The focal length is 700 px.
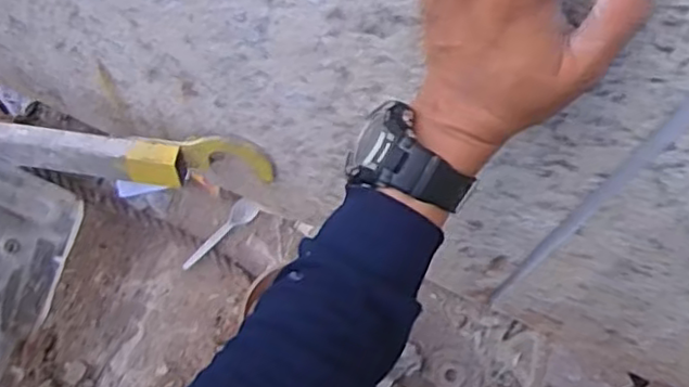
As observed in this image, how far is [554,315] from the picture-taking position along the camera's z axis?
765mm

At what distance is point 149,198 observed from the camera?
96.9 centimetres

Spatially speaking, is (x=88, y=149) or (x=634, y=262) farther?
(x=88, y=149)

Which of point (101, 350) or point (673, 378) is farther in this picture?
point (101, 350)

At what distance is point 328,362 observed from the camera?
14.80 inches

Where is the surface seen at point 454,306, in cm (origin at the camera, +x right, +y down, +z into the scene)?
(13.8, 14.7, 92.2)

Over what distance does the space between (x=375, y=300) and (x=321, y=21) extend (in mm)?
201

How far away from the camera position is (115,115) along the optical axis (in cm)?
82.3

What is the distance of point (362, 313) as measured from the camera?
15.16 inches

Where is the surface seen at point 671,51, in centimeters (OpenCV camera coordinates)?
(16.2, -7.1, 38.1)

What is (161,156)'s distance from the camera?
70.5 centimetres

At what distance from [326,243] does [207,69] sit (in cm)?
27.3

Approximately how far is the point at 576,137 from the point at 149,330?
0.608m

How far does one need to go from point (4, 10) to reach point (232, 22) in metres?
0.311

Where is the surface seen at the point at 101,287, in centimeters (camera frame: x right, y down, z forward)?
(-32.6, 12.6, 90.1)

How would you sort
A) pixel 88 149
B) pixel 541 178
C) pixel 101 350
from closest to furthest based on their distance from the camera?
pixel 541 178, pixel 88 149, pixel 101 350

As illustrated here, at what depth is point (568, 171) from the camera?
0.517 metres

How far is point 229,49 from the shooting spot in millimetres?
565

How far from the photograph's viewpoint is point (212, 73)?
616 mm

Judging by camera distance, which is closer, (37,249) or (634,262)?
(634,262)

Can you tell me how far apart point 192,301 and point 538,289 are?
0.443 metres

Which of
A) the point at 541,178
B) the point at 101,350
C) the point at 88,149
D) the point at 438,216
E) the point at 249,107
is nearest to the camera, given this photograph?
the point at 438,216

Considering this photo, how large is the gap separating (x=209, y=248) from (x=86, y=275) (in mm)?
171
